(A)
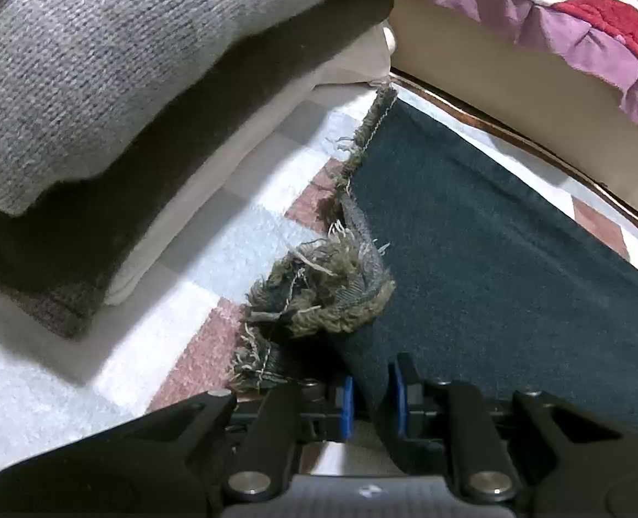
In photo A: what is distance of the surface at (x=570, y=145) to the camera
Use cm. Approx. 36 cm
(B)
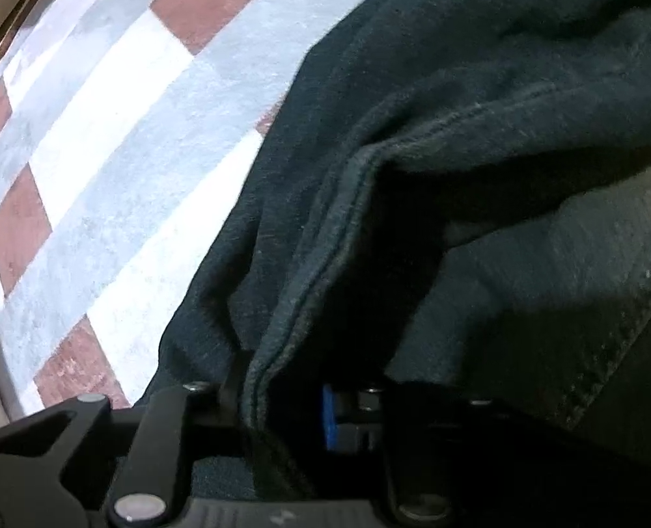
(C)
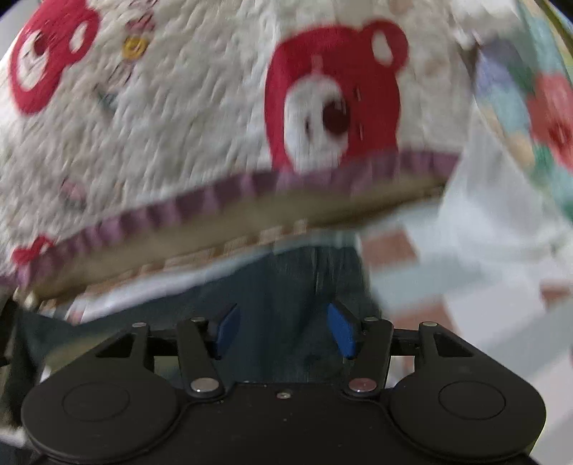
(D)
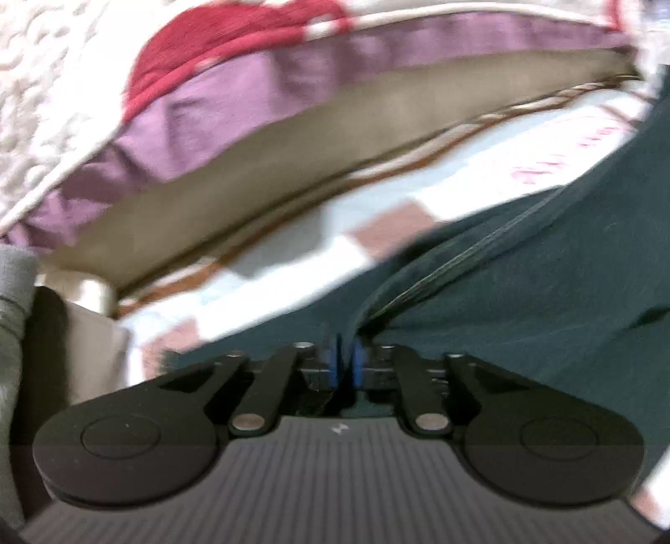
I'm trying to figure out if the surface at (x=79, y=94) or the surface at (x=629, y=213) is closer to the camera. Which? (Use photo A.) The surface at (x=79, y=94)
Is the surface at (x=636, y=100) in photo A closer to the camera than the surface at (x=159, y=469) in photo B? No
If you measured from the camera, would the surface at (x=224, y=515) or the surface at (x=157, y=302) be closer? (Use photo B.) The surface at (x=224, y=515)
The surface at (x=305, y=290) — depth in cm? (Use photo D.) Approx. 21 cm
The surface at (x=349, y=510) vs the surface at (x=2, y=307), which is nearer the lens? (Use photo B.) The surface at (x=349, y=510)
